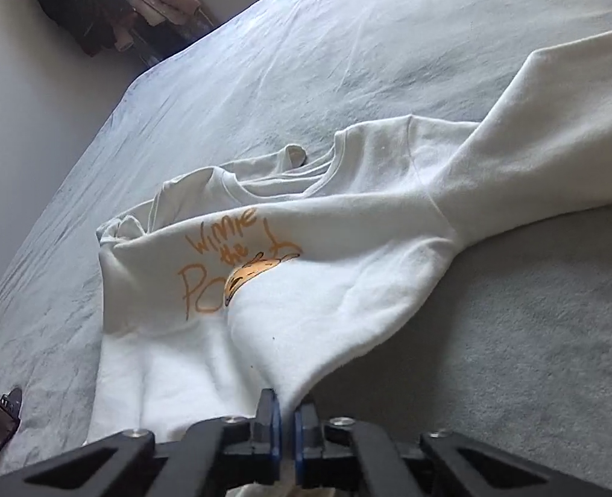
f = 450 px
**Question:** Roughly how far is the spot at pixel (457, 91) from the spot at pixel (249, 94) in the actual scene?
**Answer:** 40.8 cm

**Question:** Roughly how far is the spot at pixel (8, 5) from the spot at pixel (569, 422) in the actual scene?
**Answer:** 288.8 cm

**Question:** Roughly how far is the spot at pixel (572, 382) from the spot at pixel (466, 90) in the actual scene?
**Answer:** 25.9 cm

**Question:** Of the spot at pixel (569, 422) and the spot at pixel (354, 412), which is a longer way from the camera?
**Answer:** the spot at pixel (354, 412)

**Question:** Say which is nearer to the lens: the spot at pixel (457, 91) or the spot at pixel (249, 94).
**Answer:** the spot at pixel (457, 91)

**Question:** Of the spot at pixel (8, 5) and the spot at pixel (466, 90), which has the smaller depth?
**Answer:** the spot at pixel (466, 90)

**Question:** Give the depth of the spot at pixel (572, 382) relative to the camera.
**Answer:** 16.0 cm

